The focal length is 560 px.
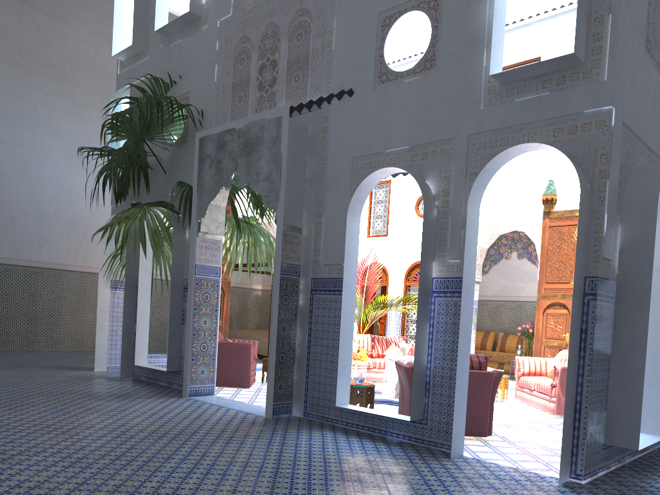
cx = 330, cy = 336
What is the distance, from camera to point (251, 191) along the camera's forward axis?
5.64m

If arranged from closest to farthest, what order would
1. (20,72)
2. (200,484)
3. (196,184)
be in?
(200,484) < (196,184) < (20,72)

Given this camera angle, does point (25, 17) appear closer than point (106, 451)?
No

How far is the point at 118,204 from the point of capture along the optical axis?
22.0ft

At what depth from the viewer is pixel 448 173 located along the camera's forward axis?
3617 millimetres

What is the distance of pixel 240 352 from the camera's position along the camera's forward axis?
650 cm

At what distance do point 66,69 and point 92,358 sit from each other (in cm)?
464

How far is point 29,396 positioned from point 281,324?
87.9 inches

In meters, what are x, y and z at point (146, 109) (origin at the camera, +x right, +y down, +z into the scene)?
(-1.63, -2.02, 5.02)

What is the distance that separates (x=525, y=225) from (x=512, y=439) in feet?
14.5

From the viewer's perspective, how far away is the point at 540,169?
7922mm

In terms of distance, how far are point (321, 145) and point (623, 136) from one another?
215cm

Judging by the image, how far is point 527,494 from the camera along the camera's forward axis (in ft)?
9.04

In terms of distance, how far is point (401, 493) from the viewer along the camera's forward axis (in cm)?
266

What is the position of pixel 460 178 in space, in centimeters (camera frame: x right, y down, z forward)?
(82, -100, 355)

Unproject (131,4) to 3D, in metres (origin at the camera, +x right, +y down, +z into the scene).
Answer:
(-2.41, -4.02, 6.84)

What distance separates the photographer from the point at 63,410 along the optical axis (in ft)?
13.8

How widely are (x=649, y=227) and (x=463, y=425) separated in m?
1.52

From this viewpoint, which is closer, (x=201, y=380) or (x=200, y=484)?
(x=200, y=484)

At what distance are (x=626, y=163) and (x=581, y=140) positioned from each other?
35cm

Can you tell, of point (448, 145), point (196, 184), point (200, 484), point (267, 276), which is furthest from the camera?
point (267, 276)

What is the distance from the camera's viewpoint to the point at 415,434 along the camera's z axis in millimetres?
3757
